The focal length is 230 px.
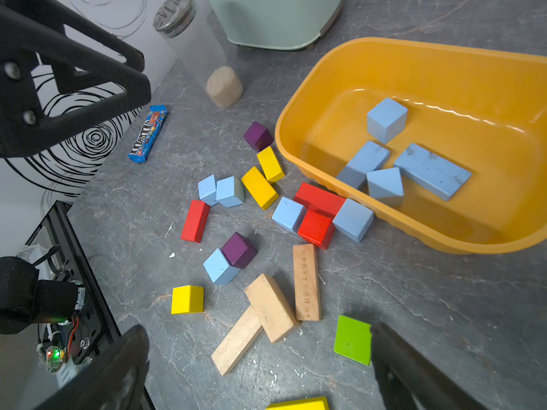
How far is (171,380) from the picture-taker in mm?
286

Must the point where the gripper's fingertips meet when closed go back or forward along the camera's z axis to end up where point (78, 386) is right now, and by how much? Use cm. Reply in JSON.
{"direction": "back", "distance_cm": 3.4}

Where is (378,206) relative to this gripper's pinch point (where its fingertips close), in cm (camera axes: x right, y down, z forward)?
(9.5, -4.9, 10.8)

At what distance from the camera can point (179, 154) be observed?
43.5 cm

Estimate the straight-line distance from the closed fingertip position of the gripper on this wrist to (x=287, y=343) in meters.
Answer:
0.183

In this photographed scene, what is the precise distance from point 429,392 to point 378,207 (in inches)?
5.97

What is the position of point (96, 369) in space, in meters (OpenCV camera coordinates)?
(-0.054, 0.047, 0.067)

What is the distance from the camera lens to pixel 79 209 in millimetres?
510

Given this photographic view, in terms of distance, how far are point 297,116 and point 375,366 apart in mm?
266

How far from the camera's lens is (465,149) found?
0.251m

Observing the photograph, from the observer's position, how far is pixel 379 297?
23.7 cm

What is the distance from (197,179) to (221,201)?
0.317 ft

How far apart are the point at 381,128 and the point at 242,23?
307mm

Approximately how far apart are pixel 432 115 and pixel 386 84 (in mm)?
64

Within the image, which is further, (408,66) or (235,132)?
(235,132)

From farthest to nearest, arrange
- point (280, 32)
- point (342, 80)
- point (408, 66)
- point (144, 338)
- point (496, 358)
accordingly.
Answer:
1. point (280, 32)
2. point (342, 80)
3. point (408, 66)
4. point (496, 358)
5. point (144, 338)

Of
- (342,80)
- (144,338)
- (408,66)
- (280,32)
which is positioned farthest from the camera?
(280,32)

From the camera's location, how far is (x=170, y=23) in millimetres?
298

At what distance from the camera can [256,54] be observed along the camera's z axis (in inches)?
17.74

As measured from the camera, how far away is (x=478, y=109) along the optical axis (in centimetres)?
25.1

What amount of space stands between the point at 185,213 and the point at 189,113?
0.704 ft

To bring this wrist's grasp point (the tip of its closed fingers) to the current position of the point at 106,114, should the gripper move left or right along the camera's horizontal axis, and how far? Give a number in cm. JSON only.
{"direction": "left", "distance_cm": 9.8}

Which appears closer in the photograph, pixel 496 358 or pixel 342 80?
pixel 496 358

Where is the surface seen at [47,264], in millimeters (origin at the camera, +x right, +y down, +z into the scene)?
(-451, 111, 427)

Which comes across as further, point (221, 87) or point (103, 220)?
point (103, 220)

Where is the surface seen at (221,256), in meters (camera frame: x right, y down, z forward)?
(-0.067, 0.060, 0.286)

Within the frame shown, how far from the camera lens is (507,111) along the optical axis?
23.5 cm
